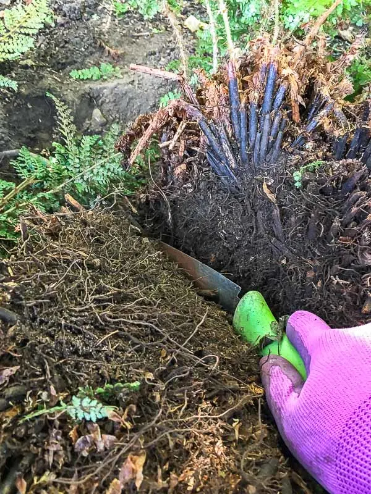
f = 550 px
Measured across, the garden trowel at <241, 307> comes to 5 centimeters.
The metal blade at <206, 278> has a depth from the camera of 70 centimeters.
